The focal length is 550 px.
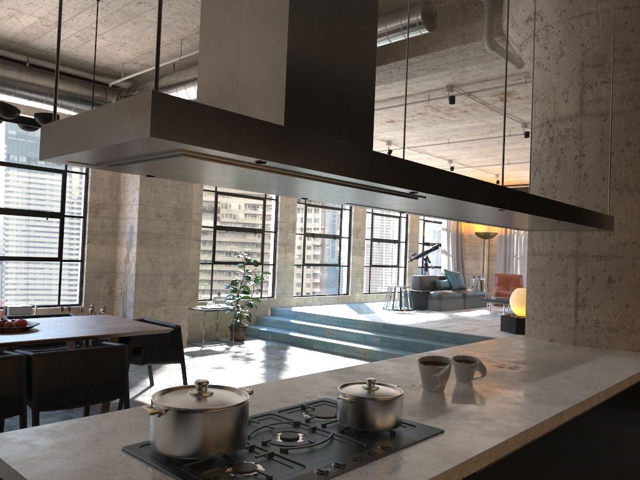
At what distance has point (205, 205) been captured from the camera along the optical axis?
9.48m

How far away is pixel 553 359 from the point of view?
3.13m

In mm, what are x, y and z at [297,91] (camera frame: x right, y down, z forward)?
(-60, -390, 1456)

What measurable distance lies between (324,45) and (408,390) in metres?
1.40

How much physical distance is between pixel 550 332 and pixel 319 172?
3020mm

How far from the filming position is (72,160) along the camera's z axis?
4.56 ft

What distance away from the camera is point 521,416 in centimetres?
194

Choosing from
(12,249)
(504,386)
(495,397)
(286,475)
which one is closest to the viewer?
(286,475)

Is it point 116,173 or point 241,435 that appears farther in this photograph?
point 116,173

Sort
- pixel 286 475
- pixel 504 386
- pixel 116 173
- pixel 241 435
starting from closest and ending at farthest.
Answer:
pixel 286 475, pixel 241 435, pixel 504 386, pixel 116 173

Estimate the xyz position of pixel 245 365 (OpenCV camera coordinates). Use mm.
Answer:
(-981, 1646, 7279)

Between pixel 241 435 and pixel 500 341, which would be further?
pixel 500 341

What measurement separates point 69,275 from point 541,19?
22.0ft

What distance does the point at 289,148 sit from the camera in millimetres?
1333

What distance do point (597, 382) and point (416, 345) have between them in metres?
5.40

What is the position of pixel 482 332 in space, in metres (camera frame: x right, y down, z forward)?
(2.35, 1.34, 7.99)

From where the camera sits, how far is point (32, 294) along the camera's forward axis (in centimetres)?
743

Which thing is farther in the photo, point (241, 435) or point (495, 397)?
point (495, 397)

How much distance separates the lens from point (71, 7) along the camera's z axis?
538 cm

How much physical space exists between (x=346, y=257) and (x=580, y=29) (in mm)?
8801

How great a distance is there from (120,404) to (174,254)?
139 inches

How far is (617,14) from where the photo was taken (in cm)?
358

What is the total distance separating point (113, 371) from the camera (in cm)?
417
